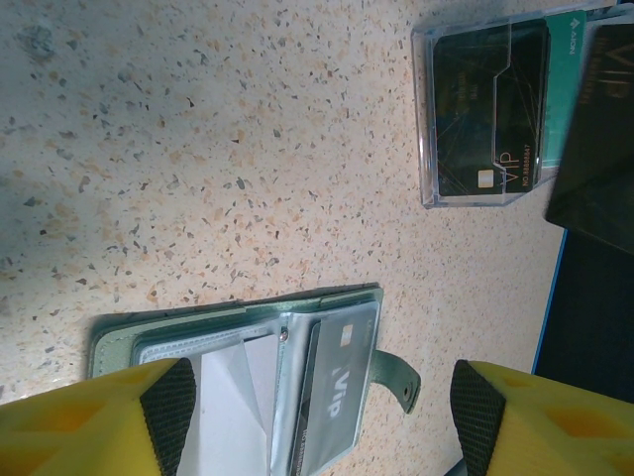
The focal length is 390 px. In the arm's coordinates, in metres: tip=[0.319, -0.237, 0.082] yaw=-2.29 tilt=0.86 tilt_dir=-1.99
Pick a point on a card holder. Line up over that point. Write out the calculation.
Card holder: pixel (239, 342)
Going straight down, the gripper lands at: (178, 299)
Offset right in the image ≈ 0.017 m
Offset up in the image ≈ -0.020 m
Image right, in the arm's axes = (cos(yaw), sin(yaw)) = (cos(-2.29), sin(-2.29)) = (-0.659, -0.752)
Image up, in the arm's axes = (-sin(yaw), cos(yaw)) = (0.752, -0.659)
Move = offset right × image right + offset up × image up = 0.017 × (-0.659, -0.752) + (-0.020) × (0.752, -0.659) = (-0.026, 0.000) m
New position = tip + move = (0.319, -0.237) + (-0.026, 0.000) = (0.293, -0.237) m
Distance to move = √((-0.026)² + 0.000²) = 0.026 m
Lined up before moving (within 0.02 m)? 0.026 ≥ 0.02, so no
